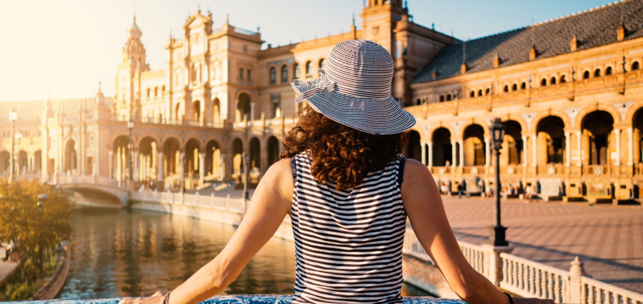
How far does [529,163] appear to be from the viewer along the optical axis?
33844 mm

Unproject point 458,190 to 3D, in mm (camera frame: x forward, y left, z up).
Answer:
(34781, -9696, -2760)

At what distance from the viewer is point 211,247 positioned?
66.5ft

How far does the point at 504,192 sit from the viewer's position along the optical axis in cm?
3114

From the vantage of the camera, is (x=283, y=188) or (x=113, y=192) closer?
(x=283, y=188)

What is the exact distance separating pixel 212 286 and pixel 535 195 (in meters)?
31.1

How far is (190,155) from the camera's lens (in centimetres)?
5706

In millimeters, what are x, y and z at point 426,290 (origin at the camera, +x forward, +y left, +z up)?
(12164, -2612, -3444)

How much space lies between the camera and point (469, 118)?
3572 centimetres

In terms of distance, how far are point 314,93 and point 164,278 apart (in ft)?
50.0

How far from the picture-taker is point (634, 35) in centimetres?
3158

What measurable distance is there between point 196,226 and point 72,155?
26.5 meters

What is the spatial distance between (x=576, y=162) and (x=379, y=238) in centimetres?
3282

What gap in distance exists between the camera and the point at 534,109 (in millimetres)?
32250

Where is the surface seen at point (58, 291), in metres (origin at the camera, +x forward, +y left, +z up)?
(13.70, 7.33, -3.90)

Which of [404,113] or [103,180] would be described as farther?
[103,180]

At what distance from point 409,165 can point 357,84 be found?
39 cm

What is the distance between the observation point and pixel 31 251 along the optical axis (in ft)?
44.5

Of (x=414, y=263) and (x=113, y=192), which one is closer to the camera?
(x=414, y=263)

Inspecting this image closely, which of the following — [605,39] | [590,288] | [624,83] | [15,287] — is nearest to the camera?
[590,288]

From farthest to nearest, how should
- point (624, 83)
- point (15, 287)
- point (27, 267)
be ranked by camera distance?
1. point (624, 83)
2. point (27, 267)
3. point (15, 287)

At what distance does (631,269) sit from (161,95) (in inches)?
2469

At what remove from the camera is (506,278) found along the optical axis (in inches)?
392
